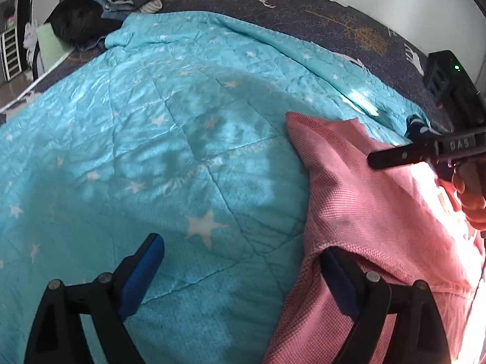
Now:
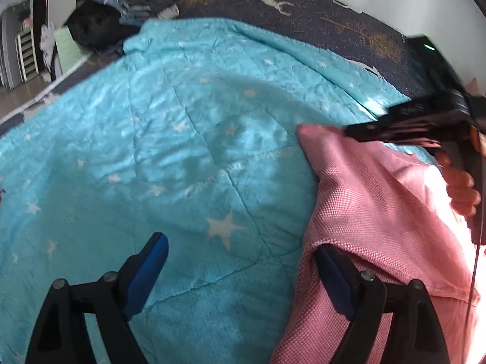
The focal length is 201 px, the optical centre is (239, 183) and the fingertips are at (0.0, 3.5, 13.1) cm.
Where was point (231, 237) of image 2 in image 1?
[212, 235]
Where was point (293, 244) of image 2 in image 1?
[279, 241]
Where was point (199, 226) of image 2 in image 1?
[178, 224]
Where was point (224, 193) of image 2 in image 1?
[204, 189]
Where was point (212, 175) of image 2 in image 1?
[192, 170]
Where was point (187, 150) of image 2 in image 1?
[166, 144]
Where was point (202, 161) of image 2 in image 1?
[182, 155]
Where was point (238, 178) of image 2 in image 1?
[218, 174]
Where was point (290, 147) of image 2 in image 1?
[273, 139]
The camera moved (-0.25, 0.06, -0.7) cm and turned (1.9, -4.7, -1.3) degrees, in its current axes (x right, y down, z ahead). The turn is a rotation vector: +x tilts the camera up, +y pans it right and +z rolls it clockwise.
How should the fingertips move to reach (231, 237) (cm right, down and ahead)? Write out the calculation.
Match in image 1: (212, 235)
Lens distortion: small
With the camera's turn undone = (212, 235) rotated by (-1.9, 4.7, 1.3) degrees = (227, 241)
Disparity in x = 227 - 231 = -4 px, too small to triangulate
Depth ≈ 13.0 cm
Right of the camera = (x - centre x) × depth / focal length = (231 - 239) × 13.0 / 201 = -0.5 cm
Down from the camera = (y - centre y) × depth / focal length = (237 - 183) × 13.0 / 201 = 3.5 cm
Offset = (right, down, depth) - fingertips = (-0.5, 3.5, 13.0) - (0.0, 3.5, 13.1) = (-0.5, 0.0, -0.1) cm
Between the fingers? yes
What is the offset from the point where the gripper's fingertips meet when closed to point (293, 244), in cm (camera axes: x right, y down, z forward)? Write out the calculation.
Match in image 1: (279, 241)
Lens distortion: small
With the camera's turn undone = (279, 241) rotated by (-1.9, 4.7, 1.3) degrees = (296, 251)
Disparity in y = 251 - 244 = 7 px, too small to triangulate
Depth ≈ 12.4 cm
Right of the camera ≈ 3.6 cm
Down from the camera ≈ 4.0 cm
Offset = (right, down, depth) - fingertips = (3.6, 4.0, 12.4) - (0.0, 3.5, 13.1) = (3.6, 0.5, -0.7) cm
Between the fingers? maybe
